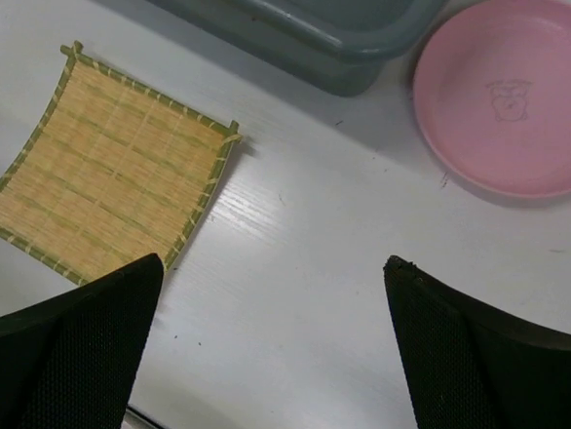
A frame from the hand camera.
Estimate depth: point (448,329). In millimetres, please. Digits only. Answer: 89
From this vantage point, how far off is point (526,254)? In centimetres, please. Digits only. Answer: 35.4
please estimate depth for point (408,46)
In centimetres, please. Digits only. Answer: 24.8
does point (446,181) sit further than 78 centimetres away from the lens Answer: No.
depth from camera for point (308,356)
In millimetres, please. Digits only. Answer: 360
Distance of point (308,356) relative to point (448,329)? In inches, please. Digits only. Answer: 11.5
